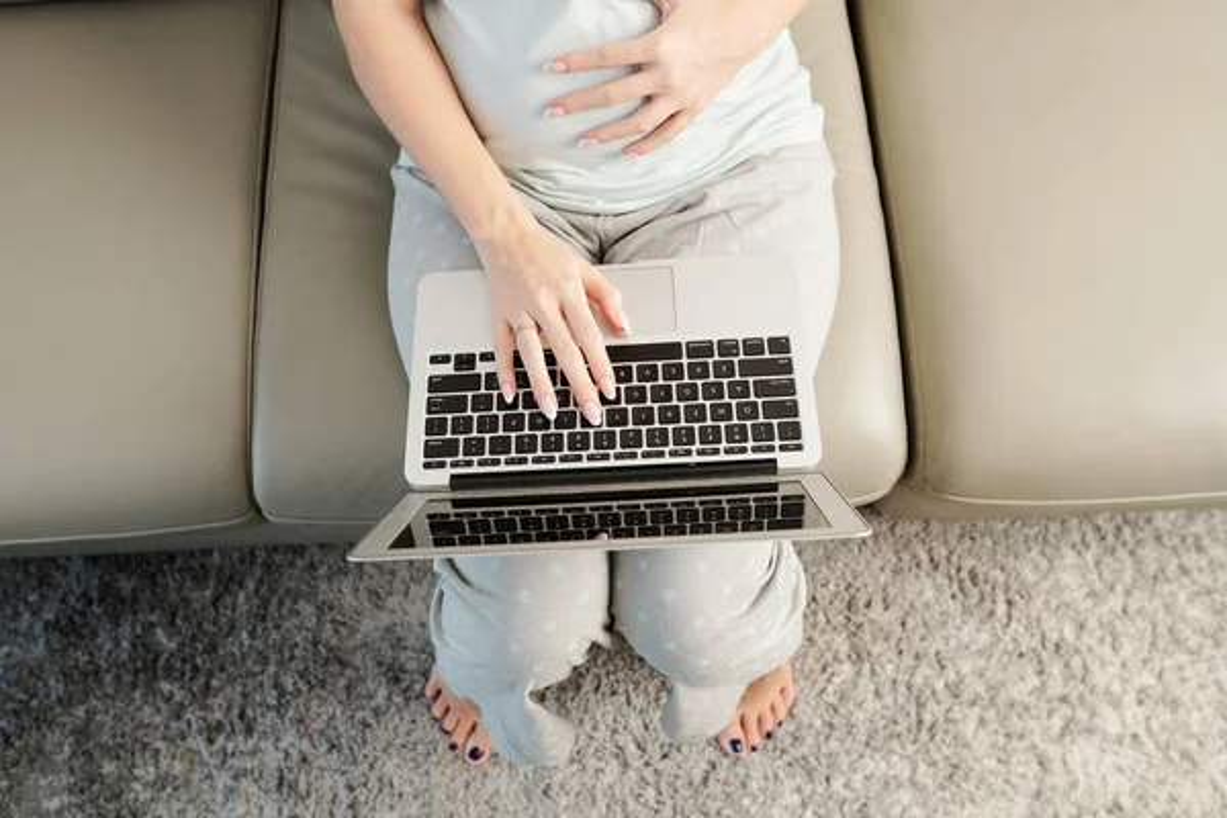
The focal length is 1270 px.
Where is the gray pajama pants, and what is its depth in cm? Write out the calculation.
Pixel: (628, 592)
Opposite edges: (555, 763), (690, 193)
Span in pixels = sqrt((690 - 555)^2 + (763 - 193)^2) = 586 px
Real span ≈ 51.7 cm
Distance from the camera = focal length * real span / span in pixels = 1270 * 51.7 / 586 = 112.0 cm
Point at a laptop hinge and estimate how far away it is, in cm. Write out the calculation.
Pixel: (614, 475)
Opposite edges: (450, 483), (774, 467)
Span in pixels = sqrt((774 - 450)^2 + (483 - 467)^2) = 324 px
Real span ≈ 25.7 cm
Distance from the camera = focal length * real span / span in pixels = 1270 * 25.7 / 324 = 100.7 cm
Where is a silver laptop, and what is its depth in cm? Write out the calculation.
Pixel: (645, 444)
Opposite edges: (407, 457), (812, 395)
Span in pixels = sqrt((812 - 407)^2 + (457 - 395)^2) = 410 px
Real span ≈ 32.8 cm
Distance from the camera = focal length * real span / span in pixels = 1270 * 32.8 / 410 = 101.6 cm
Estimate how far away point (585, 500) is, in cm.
98.1
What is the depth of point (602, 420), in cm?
101.6
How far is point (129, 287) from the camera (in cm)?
116.9
